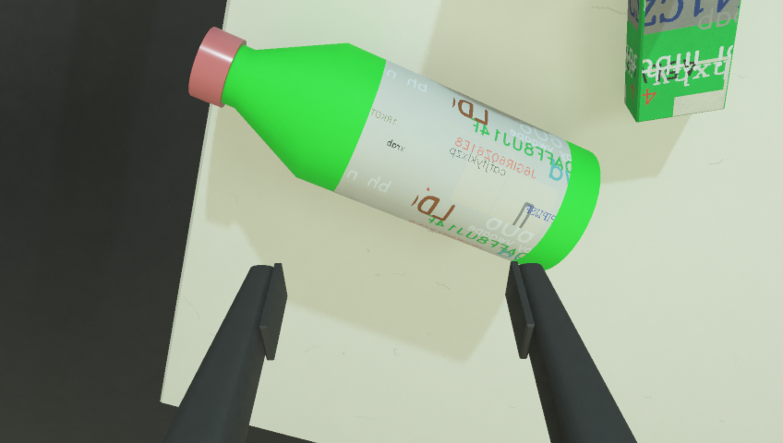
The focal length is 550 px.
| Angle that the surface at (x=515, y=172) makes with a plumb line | 48 deg |
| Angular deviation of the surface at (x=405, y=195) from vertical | 82 deg |
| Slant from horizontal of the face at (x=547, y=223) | 16 deg |
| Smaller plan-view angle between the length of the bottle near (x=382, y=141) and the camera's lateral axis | 23 deg |
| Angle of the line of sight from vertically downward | 38 deg |
